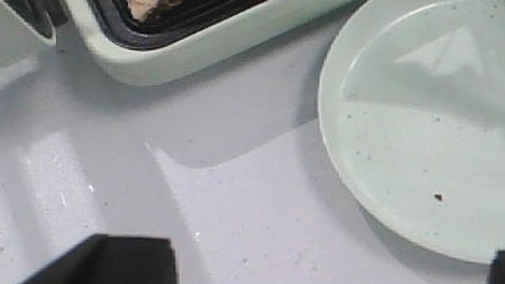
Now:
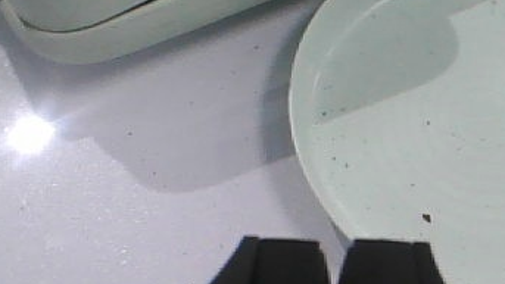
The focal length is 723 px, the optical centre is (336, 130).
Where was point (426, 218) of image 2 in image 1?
[438, 197]
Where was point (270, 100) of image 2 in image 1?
[304, 108]
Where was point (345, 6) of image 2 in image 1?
[363, 27]
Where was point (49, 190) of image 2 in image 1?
[128, 189]
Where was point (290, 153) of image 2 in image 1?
[322, 151]
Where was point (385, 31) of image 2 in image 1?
[398, 46]
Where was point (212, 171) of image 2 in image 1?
[258, 168]
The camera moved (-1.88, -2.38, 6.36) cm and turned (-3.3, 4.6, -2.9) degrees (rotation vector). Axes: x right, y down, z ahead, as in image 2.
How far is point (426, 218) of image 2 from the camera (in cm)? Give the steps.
Same point in image 1: (438, 197)
Lens distortion: small
Corrected for the turn = (438, 197) rotated by (3.3, -4.6, 2.9) degrees = (377, 158)
Disparity in y = 158 - 218 = -60 px
Pixels from centre = 158 - 130 = 28 px
Depth = (focal length * move down - pixels from centre * move ahead) / disparity = (723 * (-2.38) - 28 * 6.36) / (-60) = (-1720.74 - 178.08) / (-60) = -1898.82 / (-60) = 31.6 cm
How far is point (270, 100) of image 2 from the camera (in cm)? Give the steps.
Same point in image 1: (304, 108)
Lens distortion: small
Corrected for the turn = (304, 108) rotated by (3.3, -4.6, 2.9) degrees = (248, 63)
Disparity in y = 63 - 100 = -37 px
Pixels from centre = 63 - 130 = -67 px
Depth = (focal length * move down - pixels from centre * move ahead) / disparity = (723 * (-2.38) - (-67) * 6.36) / (-37) = (-1720.74 - (-426.12)) / (-37) = -1294.62 / (-37) = 35.0 cm
